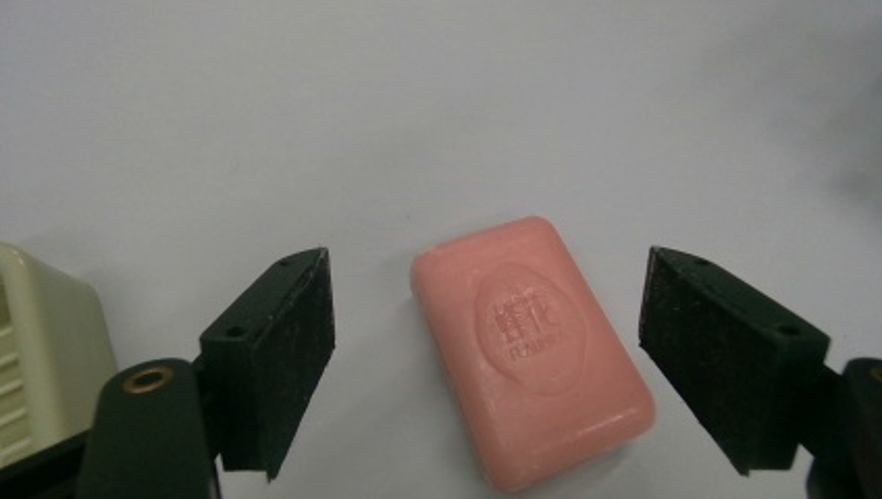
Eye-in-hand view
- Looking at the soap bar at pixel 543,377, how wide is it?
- Around 5.0 centimetres
